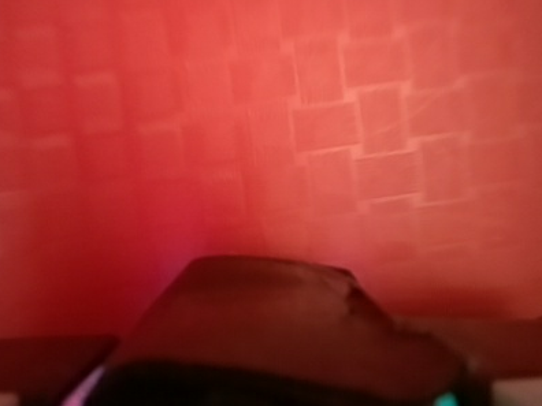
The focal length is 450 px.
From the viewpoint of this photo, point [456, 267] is 8 cm away.
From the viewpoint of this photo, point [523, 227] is 9 cm away.
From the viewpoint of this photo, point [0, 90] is 7 cm away.
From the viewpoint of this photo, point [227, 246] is 8 cm away.
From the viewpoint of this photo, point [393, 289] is 8 cm away.
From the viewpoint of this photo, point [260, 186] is 8 cm away.
